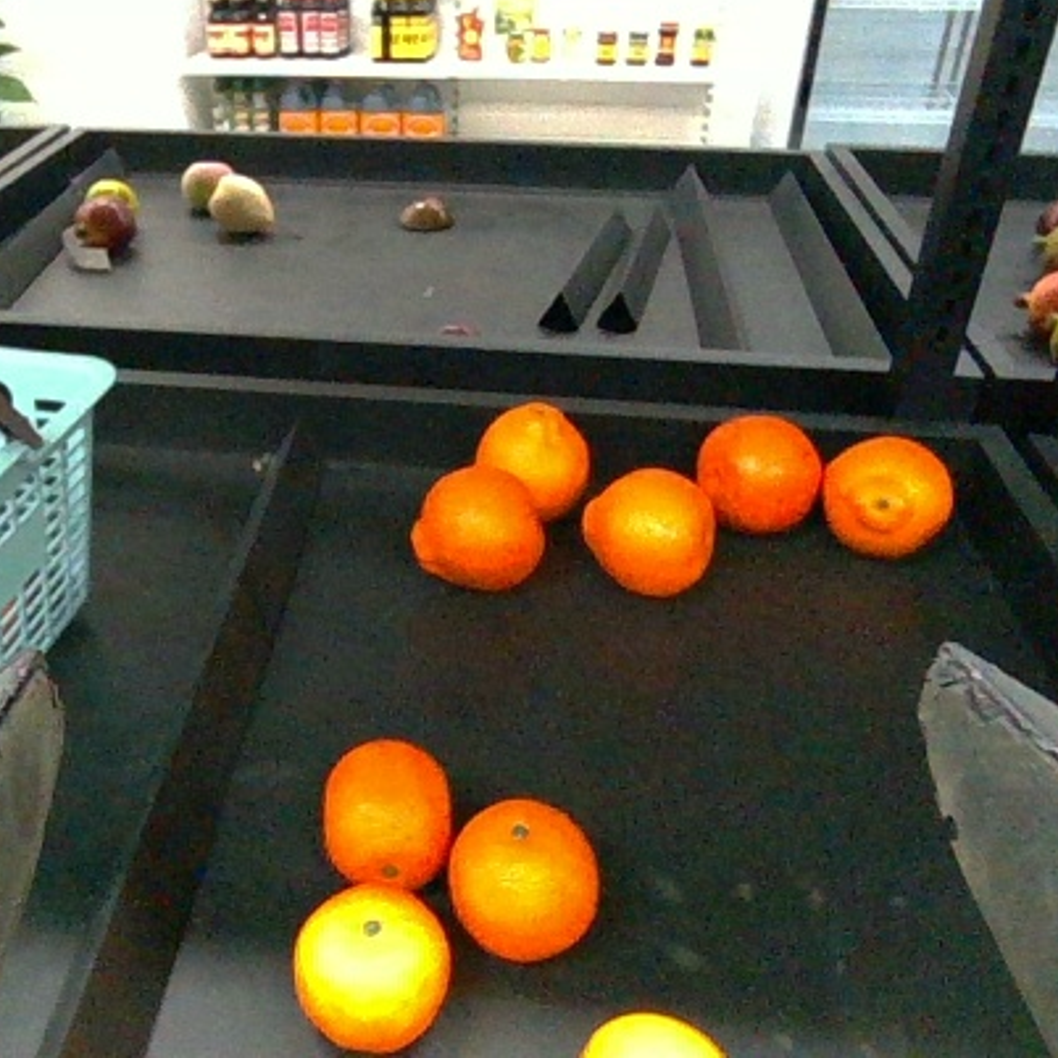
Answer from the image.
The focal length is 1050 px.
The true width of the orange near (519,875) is 7.9cm.
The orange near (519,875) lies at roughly 52.8cm from the camera.
